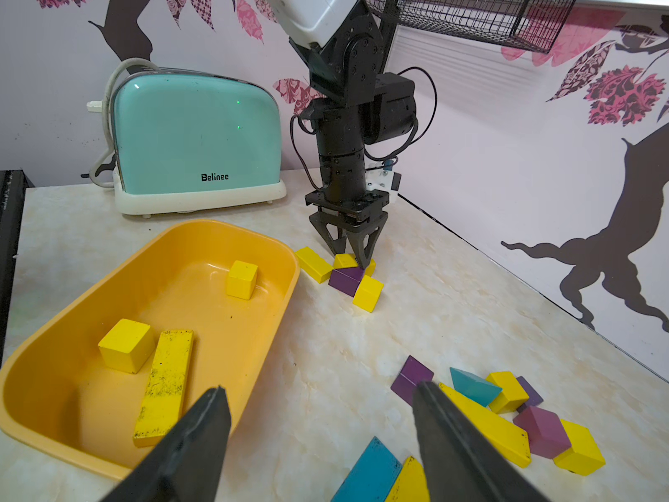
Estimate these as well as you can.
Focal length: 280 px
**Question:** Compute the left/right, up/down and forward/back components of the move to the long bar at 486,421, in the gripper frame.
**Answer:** The TCP reaches the long bar at 486,421 after a tool-frame translation of 16.6 centimetres to the right, 19.2 centimetres down and 11.8 centimetres forward.

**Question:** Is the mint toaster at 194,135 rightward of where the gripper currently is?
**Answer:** no

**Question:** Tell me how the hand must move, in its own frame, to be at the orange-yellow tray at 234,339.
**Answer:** You'd move 9.6 centimetres to the left, 13.8 centimetres down and 16.7 centimetres forward.

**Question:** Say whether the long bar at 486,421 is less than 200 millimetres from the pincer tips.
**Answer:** no

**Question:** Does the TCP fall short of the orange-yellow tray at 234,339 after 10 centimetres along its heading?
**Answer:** yes

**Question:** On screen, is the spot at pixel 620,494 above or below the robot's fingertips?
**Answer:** The spot at pixel 620,494 appears below the robot's fingertips in the picture.

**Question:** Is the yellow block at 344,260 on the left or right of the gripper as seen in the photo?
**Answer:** The answer is right.

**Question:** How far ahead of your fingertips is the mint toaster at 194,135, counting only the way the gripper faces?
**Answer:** Close to 37.0 centimetres.

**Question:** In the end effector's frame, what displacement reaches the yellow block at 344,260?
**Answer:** The fingertips will meet the yellow block at 344,260 after a gripper-frame move of 3.2 centimetres to the right, 12.2 centimetres down and 29.9 centimetres forward.

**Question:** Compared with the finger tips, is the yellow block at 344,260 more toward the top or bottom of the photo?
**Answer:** The yellow block at 344,260 is closer to the top edge than the finger tips.

